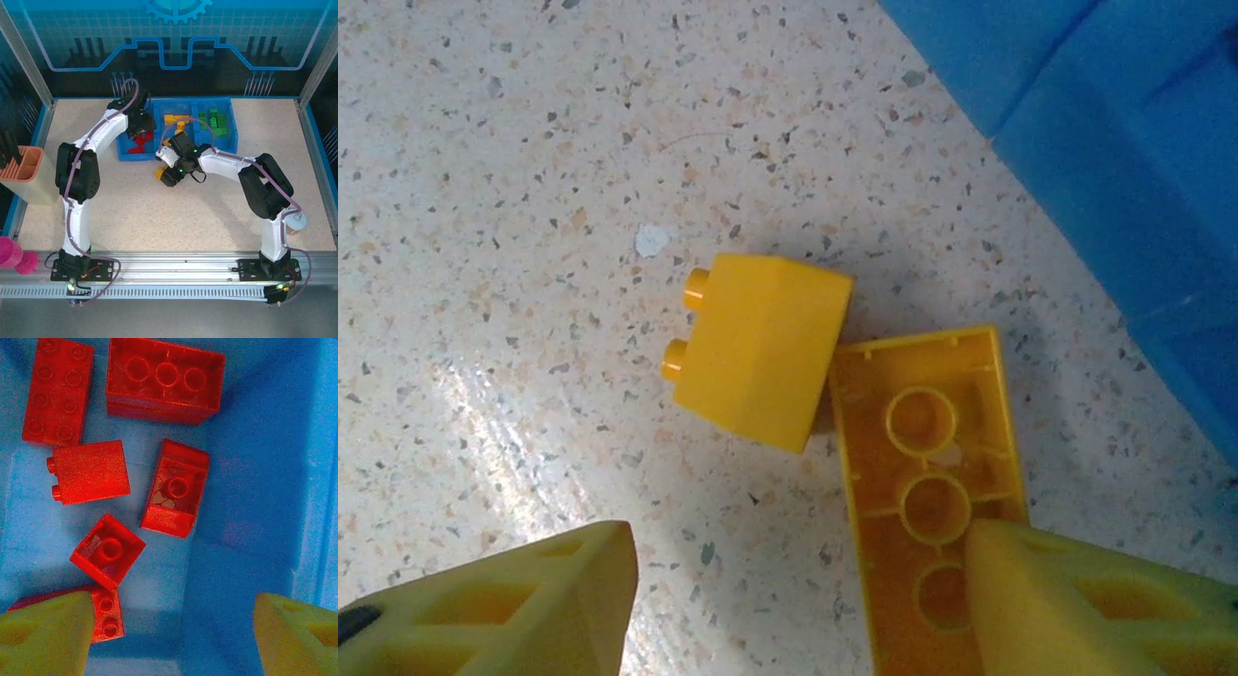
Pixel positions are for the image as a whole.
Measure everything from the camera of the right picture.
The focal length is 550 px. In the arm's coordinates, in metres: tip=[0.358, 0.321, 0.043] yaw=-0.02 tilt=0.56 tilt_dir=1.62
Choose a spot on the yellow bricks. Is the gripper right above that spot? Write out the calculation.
Yellow bricks: pixel (760, 346)
Going straight down, the gripper lands at: (803, 511)
Error right in the image ≈ -0.006 m
Error up in the image ≈ 0.034 m
Image right, in the arm's axes = (cos(yaw), sin(yaw)) = (cos(-0.02), sin(-0.02)) = (1.000, -0.020)
Image up, in the arm's axes = (-sin(yaw), cos(yaw)) = (0.020, 1.000)
Move = error right × image right + error up × image up = -0.006 × (1.000, -0.020) + 0.034 × (0.020, 1.000) = (-0.005, 0.034) m
New position = tip + move = (0.358, 0.321) + (-0.005, 0.034) = (0.353, 0.355) m
Length of the move = √((-0.005)² + 0.034²) = 0.034 m
Lined up (within 0.02 m)? 0.034 ≥ 0.02, so no
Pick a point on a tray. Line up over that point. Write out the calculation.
Tray: pixel (1126, 155)
Going straight down, the gripper lands at: (803, 511)
Error right in the image ≈ 0.045 m
Error up in the image ≈ 0.057 m
Image right, in the arm's axes = (cos(yaw), sin(yaw)) = (cos(-0.02), sin(-0.02)) = (1.000, -0.020)
Image up, in the arm's axes = (-sin(yaw), cos(yaw)) = (0.020, 1.000)
Move = error right × image right + error up × image up = 0.045 × (1.000, -0.020) + 0.057 × (0.020, 1.000) = (0.046, 0.056) m
New position = tip + move = (0.358, 0.321) + (0.046, 0.056) = (0.404, 0.377) m
Length of the move = √(0.046² + 0.056²) = 0.072 m
Lined up to begin with (within 0.02 m)? 0.072 ≥ 0.02, so no
